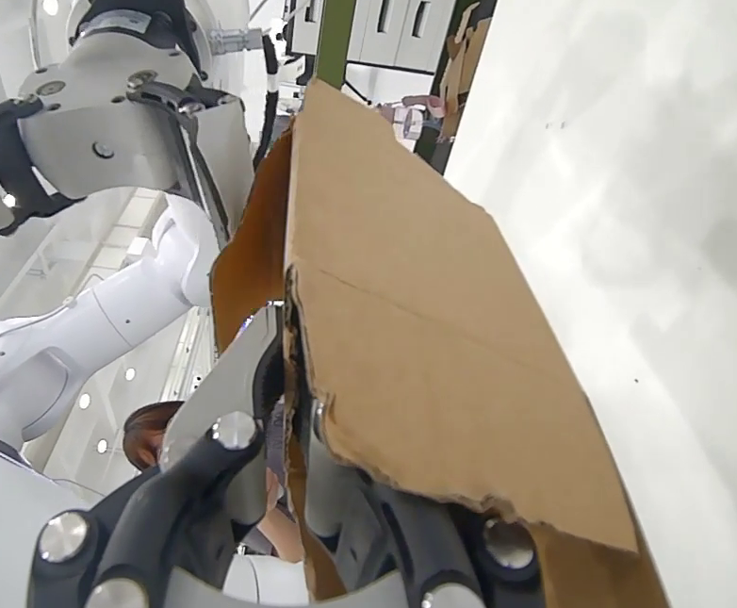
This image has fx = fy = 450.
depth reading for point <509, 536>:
7.5 cm
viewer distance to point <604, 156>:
31.0 cm
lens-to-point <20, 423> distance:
44.3 cm
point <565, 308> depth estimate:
34.1 cm
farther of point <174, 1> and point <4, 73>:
Point <4, 73>
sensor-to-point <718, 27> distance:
22.8 cm
